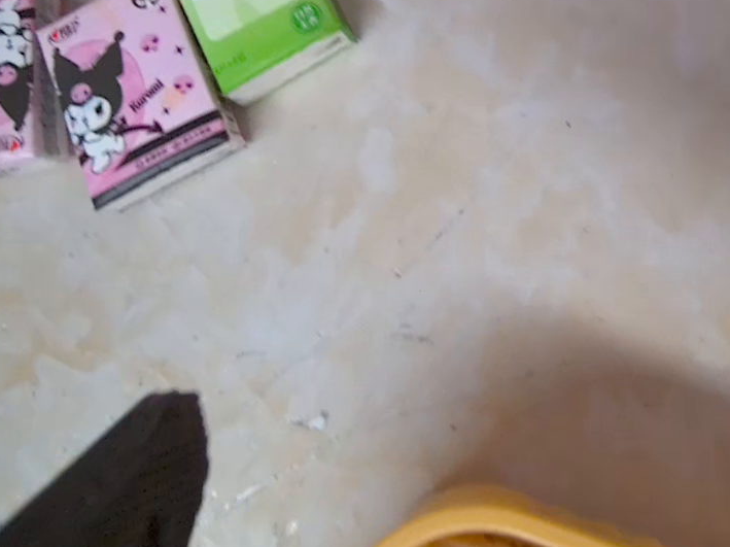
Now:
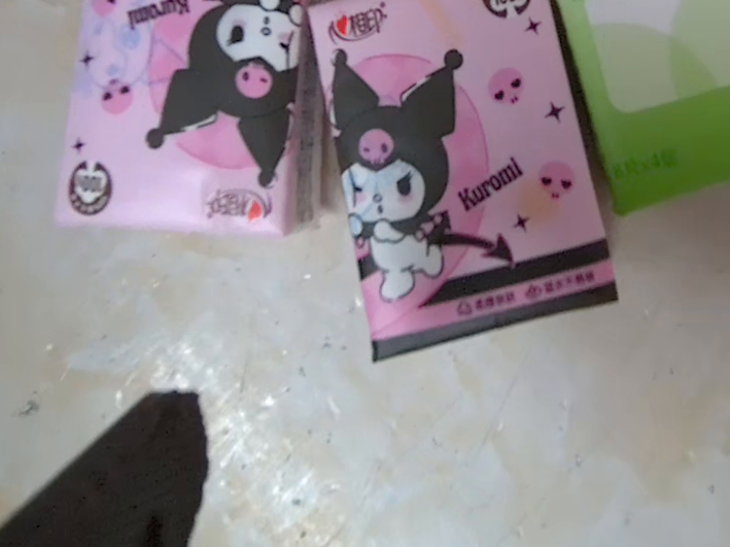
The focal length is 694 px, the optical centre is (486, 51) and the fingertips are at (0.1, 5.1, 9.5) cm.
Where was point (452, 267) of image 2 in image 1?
[130, 145]
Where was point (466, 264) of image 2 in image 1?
[138, 141]
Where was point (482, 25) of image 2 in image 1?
[133, 15]
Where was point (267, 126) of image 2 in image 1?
[16, 97]
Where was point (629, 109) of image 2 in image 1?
[217, 38]
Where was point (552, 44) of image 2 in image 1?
[174, 15]
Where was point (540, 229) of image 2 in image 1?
[177, 111]
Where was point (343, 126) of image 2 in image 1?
[62, 88]
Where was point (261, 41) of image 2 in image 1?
[7, 53]
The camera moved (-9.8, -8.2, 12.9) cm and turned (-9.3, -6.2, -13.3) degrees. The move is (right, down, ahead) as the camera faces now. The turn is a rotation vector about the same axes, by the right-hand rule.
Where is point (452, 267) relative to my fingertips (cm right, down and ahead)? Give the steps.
Match in image 1: (130, 145)
Lens distortion: small
With the camera's turn undone = (130, 145) rotated by (9.3, 6.2, 13.3) degrees = (221, -41)
Disparity in y = -41 - 267 = -308 px
Pixels from centre = -41 - 51 = -92 px
Depth = (focal length * move down - pixels from centre * move ahead) / disparity = (694 * (-8.2) - (-92) * 12.9) / (-308) = (-5690.8 - (-1186.8)) / (-308) = -4504 / (-308) = 14.6 cm
Right of the camera ~ -0.7 cm
Down from the camera ~ 4.2 cm
Offset = (right, down, depth) - fingertips = (-0.7, 4.2, 14.6) - (0.1, 5.1, 9.5) = (-0.8, -0.9, 5.1) cm
Would closing now pinch that exact spot? no
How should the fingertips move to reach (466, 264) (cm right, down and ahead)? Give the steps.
Match in image 1: (138, 141)
Lens distortion: small
With the camera's turn undone = (138, 141) rotated by (9.3, 6.2, 13.3) degrees = (229, -43)
Disparity in y = -43 - 264 = -307 px
Pixels from centre = -43 - 51 = -94 px
Depth = (focal length * move down - pixels from centre * move ahead) / disparity = (694 * (-8.2) - (-94) * 12.9) / (-307) = (-5690.8 - (-1212.6)) / (-307) = -4478.2 / (-307) = 14.6 cm
Right of the camera ~ -0.4 cm
Down from the camera ~ 4.2 cm
Offset = (right, down, depth) - fingertips = (-0.4, 4.2, 14.6) - (0.1, 5.1, 9.5) = (-0.5, -0.9, 5.1) cm
Would closing now pinch that exact spot? no
